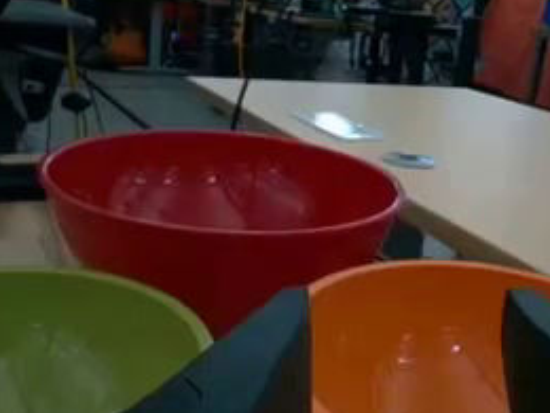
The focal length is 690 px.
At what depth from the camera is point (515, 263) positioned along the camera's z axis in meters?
0.56

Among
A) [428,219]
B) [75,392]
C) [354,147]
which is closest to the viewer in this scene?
[75,392]

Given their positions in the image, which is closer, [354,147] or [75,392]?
[75,392]

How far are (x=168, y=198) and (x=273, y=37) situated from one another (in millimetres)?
3176

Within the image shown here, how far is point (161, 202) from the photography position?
0.56 metres

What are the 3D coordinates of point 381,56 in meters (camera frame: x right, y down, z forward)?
(0.613, -0.856, 3.886)

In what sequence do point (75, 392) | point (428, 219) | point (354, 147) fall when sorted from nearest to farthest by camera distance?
point (75, 392) → point (428, 219) → point (354, 147)

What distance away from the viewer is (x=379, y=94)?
4.411ft

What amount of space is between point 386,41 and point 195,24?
1.13 metres

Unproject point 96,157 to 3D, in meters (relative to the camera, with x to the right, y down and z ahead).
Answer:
(-0.135, -0.037, 0.540)

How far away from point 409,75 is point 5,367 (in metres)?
3.71

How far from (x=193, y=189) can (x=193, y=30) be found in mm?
3713

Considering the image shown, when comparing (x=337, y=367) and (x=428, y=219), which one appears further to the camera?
(x=428, y=219)

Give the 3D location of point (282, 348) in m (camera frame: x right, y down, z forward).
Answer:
(0.001, 0.017, 0.083)

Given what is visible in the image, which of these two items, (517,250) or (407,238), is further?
(407,238)

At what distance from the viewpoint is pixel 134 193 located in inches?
21.90

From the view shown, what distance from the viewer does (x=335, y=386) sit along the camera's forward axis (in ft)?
1.14

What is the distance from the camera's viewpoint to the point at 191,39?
412.8 cm

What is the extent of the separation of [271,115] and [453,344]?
28.02 inches

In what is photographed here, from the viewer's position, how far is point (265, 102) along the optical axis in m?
1.16

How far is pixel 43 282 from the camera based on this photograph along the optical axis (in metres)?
0.35

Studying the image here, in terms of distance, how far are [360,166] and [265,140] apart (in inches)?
4.19

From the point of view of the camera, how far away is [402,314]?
0.39m
